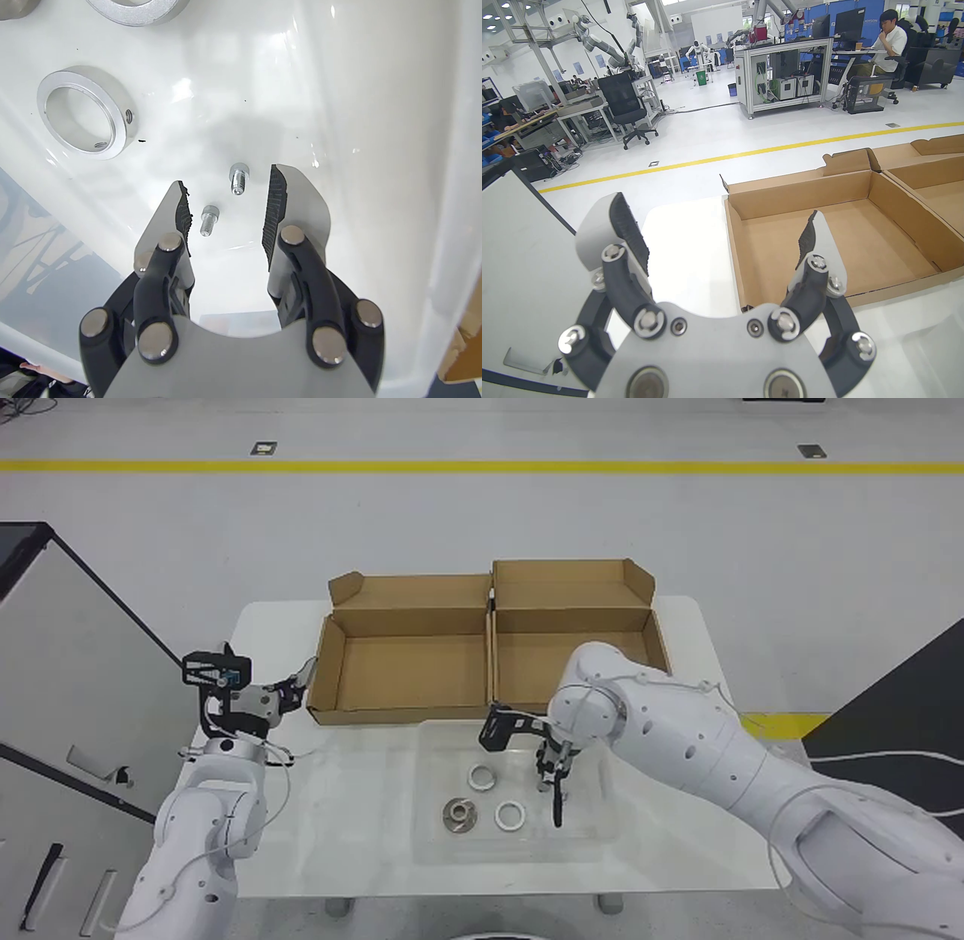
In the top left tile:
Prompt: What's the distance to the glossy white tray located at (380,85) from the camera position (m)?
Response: About 0.103 metres

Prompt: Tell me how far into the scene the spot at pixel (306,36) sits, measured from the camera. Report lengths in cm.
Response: About 9.3 centimetres

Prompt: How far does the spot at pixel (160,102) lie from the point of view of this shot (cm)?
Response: About 11.9 centimetres

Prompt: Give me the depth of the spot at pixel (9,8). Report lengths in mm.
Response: About 88 millimetres

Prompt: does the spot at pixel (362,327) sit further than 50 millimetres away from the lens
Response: Yes

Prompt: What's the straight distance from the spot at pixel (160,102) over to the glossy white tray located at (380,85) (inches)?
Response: About 4.4 inches

